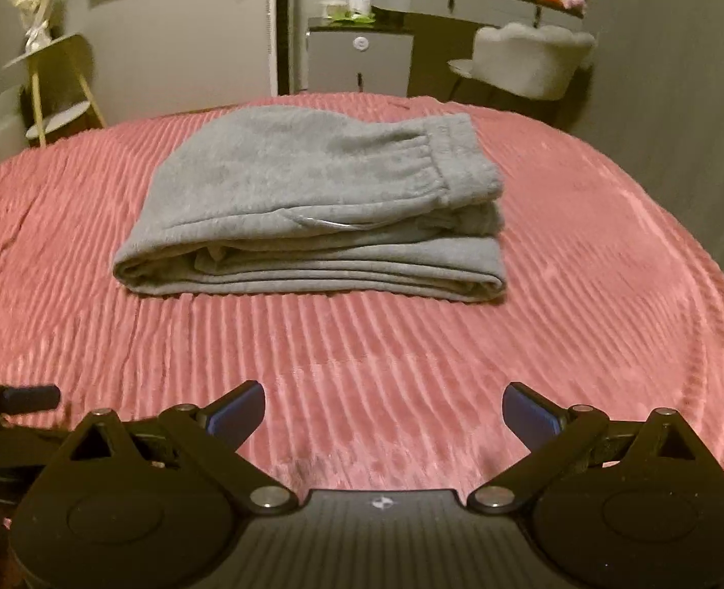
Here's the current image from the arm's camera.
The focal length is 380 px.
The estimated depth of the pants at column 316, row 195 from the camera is 322 millimeters.
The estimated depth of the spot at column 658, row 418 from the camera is 69 millimeters.
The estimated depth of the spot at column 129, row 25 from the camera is 1251 millimeters.
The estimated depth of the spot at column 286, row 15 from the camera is 1216 millimeters.
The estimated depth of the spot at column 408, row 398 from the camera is 261 millimeters.
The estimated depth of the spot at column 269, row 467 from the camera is 225 millimeters.
